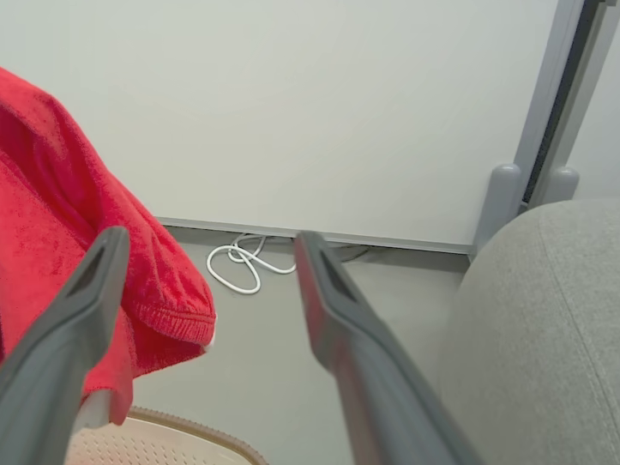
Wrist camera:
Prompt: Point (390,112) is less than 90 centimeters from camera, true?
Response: yes

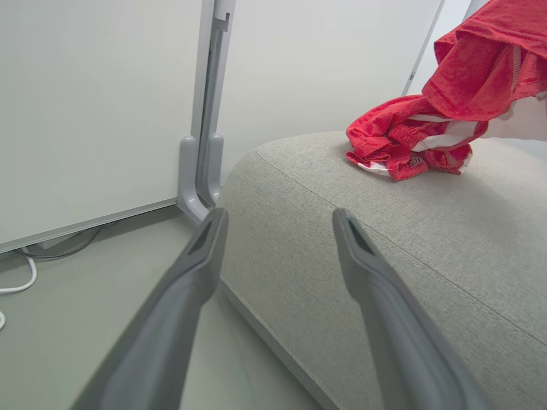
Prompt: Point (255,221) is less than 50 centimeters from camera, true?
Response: yes

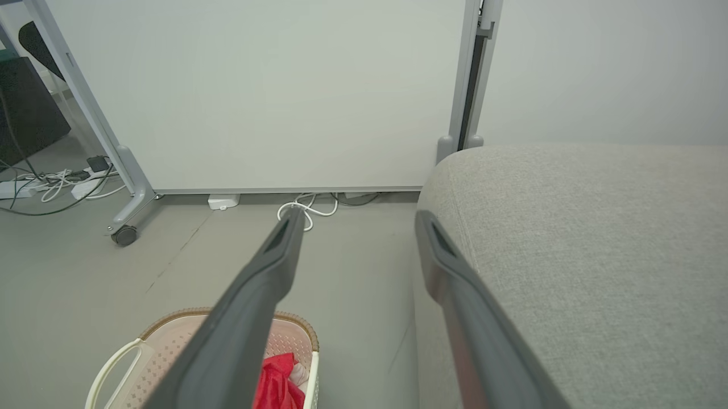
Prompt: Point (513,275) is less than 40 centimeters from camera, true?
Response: yes

